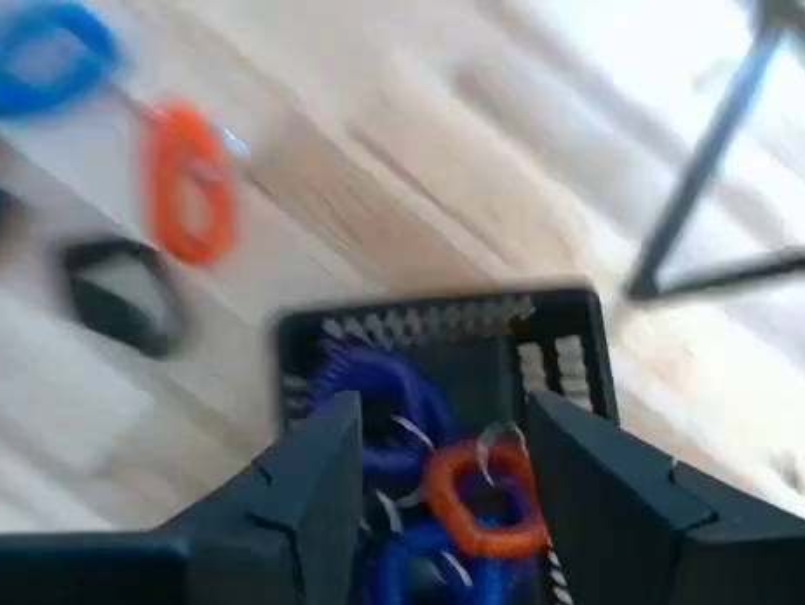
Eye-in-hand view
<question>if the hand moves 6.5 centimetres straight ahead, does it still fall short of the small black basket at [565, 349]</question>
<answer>yep</answer>
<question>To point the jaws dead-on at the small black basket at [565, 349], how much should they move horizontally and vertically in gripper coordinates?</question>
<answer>It's 5.0 centimetres to the right and 3.1 centimetres down.</answer>
